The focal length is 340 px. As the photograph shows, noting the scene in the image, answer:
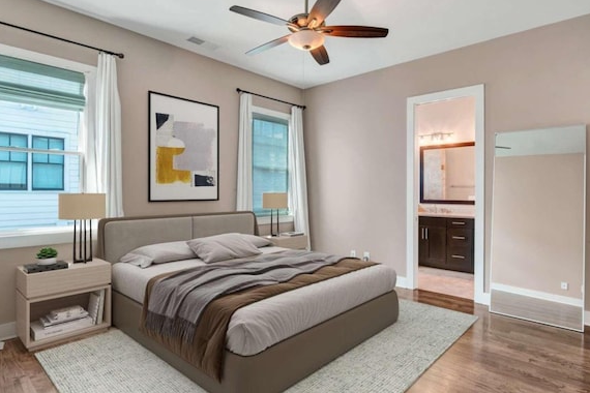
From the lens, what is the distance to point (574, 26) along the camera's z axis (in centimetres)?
355

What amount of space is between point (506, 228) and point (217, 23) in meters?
3.93

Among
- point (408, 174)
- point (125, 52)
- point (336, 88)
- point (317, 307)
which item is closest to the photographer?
point (317, 307)

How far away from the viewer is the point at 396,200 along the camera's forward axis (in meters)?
4.92

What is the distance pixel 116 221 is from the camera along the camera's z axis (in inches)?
142

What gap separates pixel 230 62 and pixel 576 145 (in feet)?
13.9

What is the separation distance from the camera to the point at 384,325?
3.24 m

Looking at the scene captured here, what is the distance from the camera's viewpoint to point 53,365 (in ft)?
8.43

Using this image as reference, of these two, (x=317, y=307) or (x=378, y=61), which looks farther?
(x=378, y=61)

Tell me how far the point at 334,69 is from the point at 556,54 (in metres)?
2.65

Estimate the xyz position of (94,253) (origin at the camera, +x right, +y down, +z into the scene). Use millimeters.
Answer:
(-2102, 604, 3600)

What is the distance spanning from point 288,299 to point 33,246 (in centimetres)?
257

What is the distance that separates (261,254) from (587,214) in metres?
3.42

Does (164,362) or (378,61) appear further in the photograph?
(378,61)

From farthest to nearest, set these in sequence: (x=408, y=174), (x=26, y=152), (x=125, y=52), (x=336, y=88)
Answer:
(x=336, y=88) > (x=408, y=174) > (x=125, y=52) > (x=26, y=152)

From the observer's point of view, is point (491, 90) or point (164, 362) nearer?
point (164, 362)

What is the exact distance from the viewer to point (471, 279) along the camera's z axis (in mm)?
5259

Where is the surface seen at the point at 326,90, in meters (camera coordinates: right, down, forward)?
(0.53, -1.77, 5.75)

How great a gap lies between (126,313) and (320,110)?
4226 millimetres

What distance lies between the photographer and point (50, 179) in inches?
133

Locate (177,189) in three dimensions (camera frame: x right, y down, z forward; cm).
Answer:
(-147, -8, 430)

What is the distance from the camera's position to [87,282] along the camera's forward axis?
121 inches

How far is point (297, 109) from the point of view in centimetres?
588
